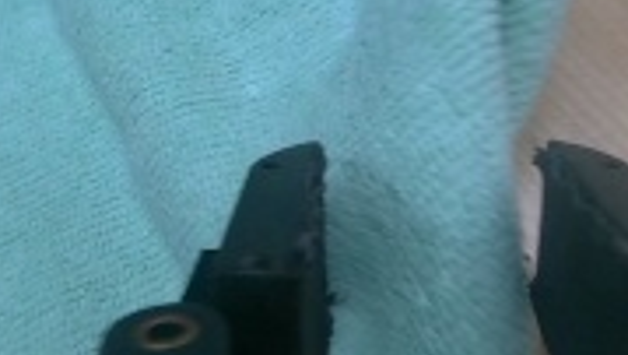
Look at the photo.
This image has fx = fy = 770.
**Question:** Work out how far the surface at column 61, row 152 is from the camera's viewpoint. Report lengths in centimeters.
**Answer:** 15.0 cm.

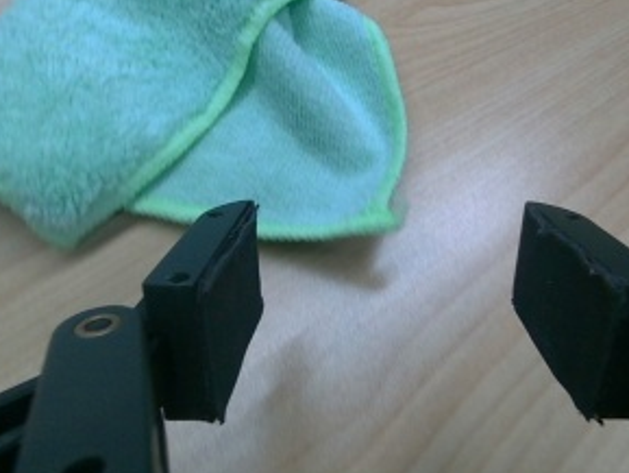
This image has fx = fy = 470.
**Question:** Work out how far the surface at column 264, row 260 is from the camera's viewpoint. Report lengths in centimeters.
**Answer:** 15.8 cm.

